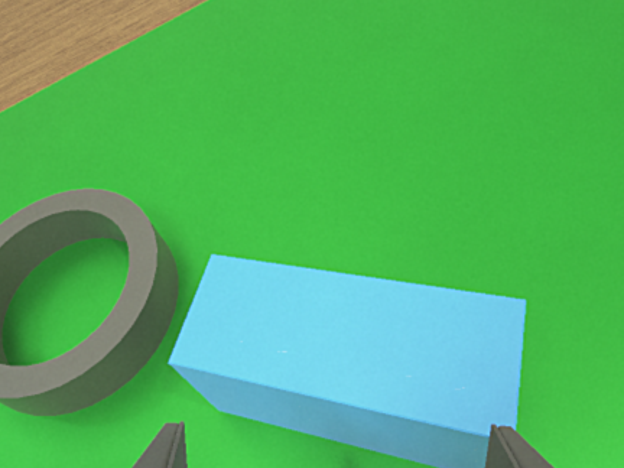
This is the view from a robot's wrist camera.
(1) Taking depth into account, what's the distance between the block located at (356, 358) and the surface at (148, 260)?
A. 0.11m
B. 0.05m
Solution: A
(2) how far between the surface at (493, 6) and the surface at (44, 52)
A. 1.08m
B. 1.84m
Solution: B
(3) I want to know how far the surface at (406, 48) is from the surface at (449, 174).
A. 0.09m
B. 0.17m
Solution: A
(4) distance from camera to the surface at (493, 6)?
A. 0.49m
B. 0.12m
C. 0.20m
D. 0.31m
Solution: D
